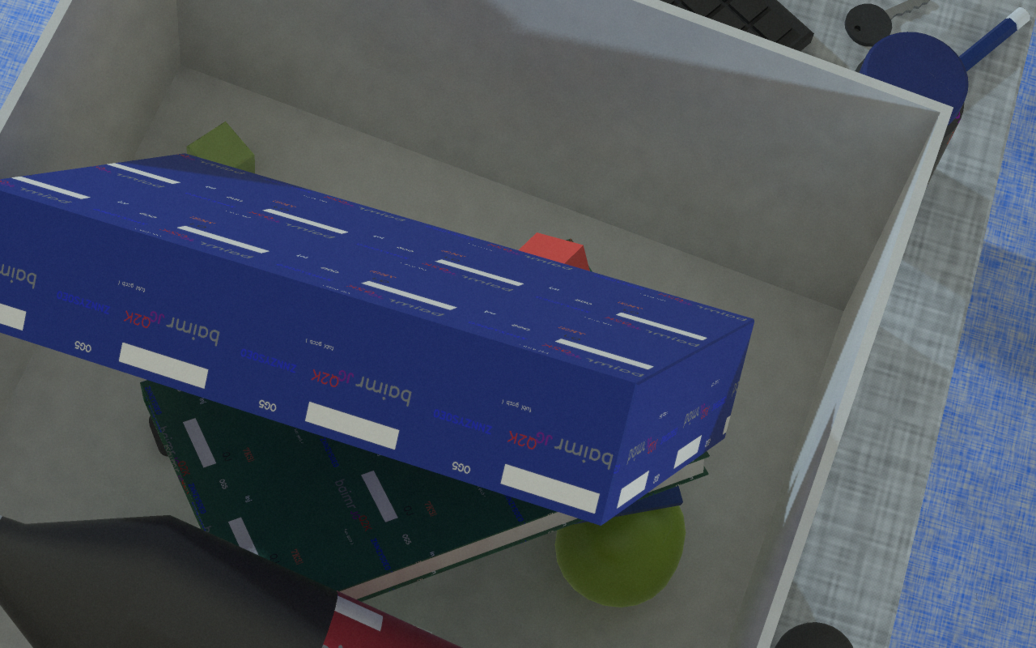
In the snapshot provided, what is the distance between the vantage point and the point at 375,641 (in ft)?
3.347

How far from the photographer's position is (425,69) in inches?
50.40

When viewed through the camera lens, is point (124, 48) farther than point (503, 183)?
No

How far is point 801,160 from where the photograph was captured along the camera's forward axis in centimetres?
122.6

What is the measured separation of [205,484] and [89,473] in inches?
5.91

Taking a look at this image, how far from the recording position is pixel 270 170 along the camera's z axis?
1348mm

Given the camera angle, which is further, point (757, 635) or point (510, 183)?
point (510, 183)

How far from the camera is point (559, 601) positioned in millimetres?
1258

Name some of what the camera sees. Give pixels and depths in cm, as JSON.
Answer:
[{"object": "box", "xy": [371, 328], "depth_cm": 95.7}]

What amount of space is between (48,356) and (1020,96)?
1.204m

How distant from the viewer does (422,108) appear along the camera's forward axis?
51.80 inches

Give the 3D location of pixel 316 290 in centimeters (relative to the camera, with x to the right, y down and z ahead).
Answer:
(-7.9, -1.3, 96.2)

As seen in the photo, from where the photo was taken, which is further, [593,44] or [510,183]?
[510,183]

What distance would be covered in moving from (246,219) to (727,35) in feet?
0.824

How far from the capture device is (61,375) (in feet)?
4.221

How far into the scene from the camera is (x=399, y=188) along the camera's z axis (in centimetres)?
135.0

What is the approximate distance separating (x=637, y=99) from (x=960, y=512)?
3.051 ft

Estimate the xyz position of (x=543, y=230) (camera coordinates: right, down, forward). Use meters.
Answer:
(0.014, -0.051, 1.347)
